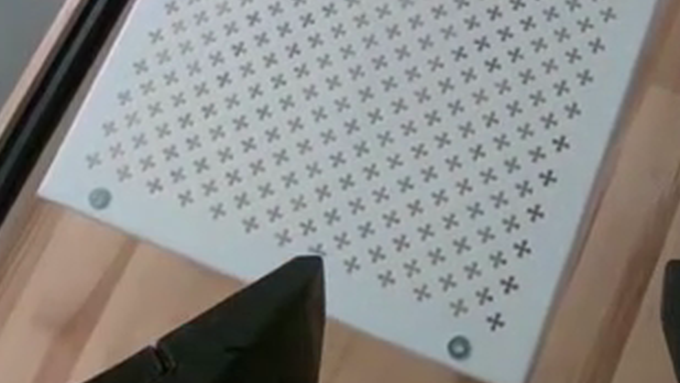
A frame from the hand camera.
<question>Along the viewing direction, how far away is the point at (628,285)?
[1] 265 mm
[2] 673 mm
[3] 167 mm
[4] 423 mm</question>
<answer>4</answer>
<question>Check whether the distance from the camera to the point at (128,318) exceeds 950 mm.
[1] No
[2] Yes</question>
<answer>1</answer>
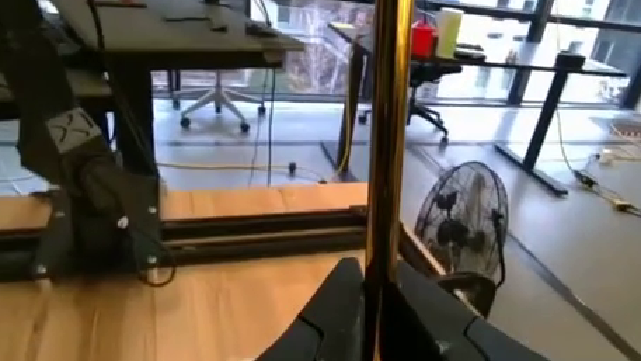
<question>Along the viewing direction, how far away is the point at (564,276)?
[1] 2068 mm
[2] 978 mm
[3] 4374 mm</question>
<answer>1</answer>
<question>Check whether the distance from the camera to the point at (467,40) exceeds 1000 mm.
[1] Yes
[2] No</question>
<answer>1</answer>
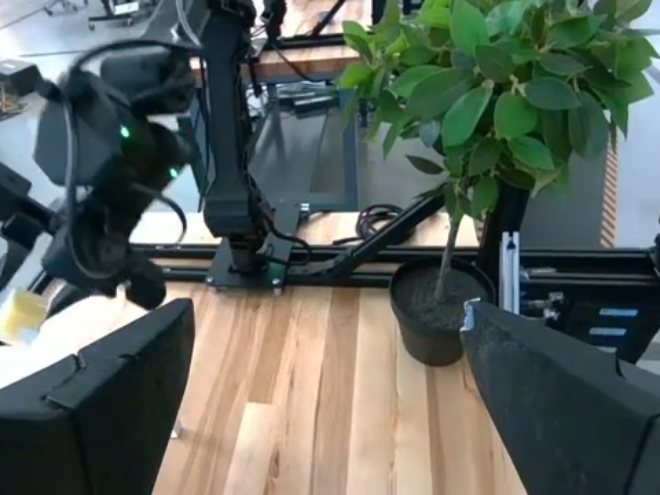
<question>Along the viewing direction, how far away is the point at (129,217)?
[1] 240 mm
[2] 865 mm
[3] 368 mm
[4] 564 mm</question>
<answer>3</answer>
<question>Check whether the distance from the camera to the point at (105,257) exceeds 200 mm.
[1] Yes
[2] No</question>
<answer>1</answer>
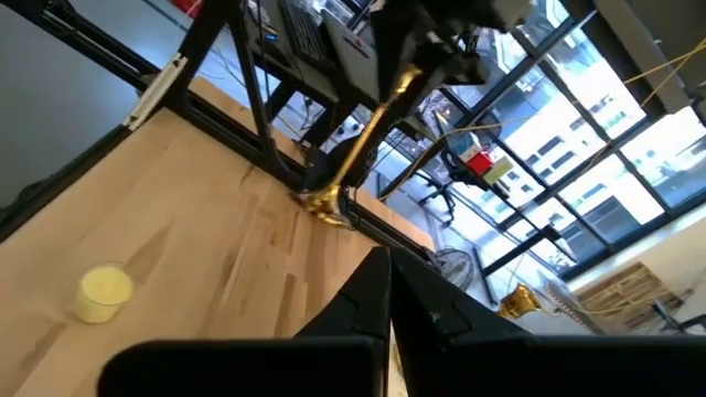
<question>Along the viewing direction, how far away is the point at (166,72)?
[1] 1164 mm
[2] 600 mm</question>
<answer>2</answer>
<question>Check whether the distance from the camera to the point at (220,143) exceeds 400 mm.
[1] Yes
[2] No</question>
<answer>1</answer>
